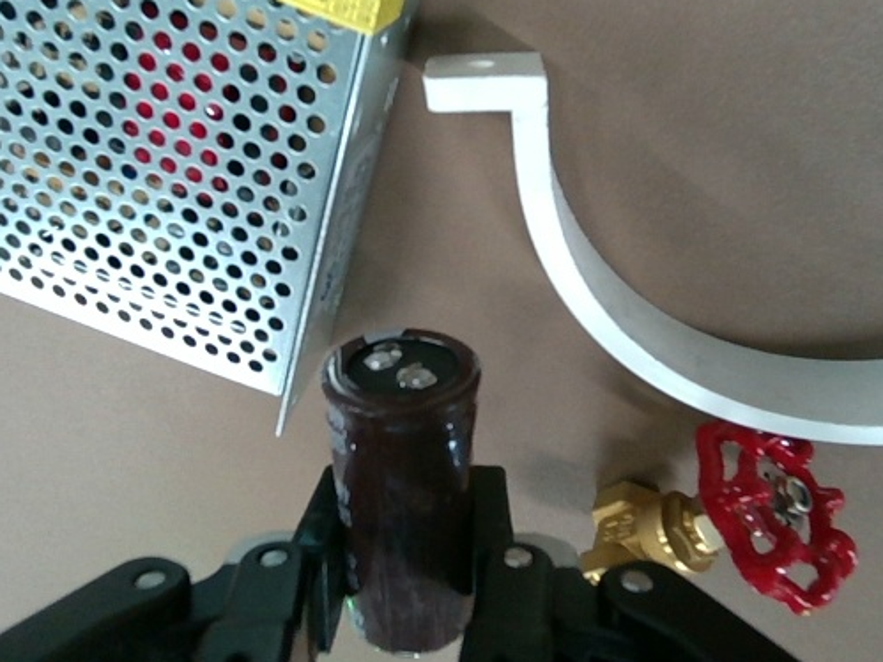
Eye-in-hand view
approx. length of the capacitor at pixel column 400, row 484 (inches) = 2.5
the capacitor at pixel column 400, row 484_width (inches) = 1.0
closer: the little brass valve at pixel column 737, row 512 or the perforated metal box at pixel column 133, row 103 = perforated metal box
